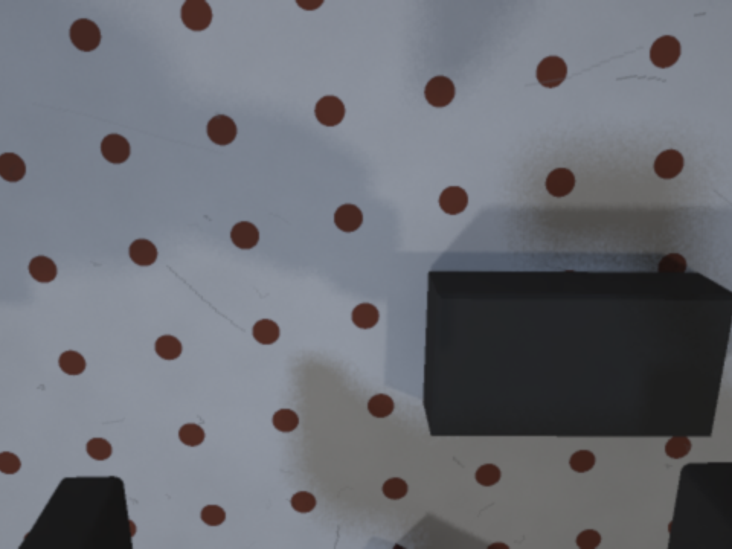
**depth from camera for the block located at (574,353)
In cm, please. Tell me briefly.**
Estimated at 17.5 cm.

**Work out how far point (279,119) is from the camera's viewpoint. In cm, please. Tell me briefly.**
It's roughly 17.6 cm from the lens.

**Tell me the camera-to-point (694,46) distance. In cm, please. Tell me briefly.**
The depth is 17.5 cm.

